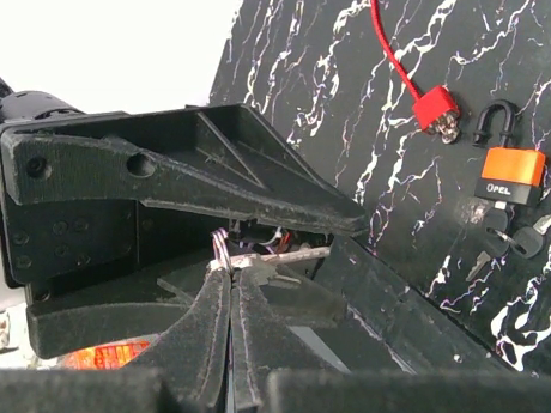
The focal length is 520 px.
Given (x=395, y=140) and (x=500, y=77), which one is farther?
(x=395, y=140)

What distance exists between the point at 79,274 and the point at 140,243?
0.090ft

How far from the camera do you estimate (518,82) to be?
17.27 inches

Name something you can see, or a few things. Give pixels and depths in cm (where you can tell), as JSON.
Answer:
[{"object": "red wire", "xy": [437, 110]}, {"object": "orange padlock", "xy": [512, 176], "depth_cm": 41.3}, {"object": "small silver key", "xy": [274, 259]}]

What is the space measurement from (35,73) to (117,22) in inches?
5.64

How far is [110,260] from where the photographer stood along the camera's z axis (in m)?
0.205

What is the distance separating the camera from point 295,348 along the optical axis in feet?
0.286

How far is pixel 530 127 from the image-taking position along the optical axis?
16.83 inches

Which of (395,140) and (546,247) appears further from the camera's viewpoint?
(395,140)

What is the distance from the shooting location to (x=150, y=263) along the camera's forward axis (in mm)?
215

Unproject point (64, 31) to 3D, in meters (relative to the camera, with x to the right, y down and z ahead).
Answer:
(-0.305, -0.252, 0.727)

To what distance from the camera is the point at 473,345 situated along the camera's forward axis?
0.451m

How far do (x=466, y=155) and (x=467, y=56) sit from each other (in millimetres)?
89

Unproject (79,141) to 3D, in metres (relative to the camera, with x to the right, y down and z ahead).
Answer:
(-0.065, -0.021, 0.167)

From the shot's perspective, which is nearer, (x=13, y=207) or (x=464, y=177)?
(x=13, y=207)

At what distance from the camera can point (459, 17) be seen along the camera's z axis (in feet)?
1.597

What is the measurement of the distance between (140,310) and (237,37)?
66.7 centimetres

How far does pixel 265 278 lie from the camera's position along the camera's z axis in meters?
0.205
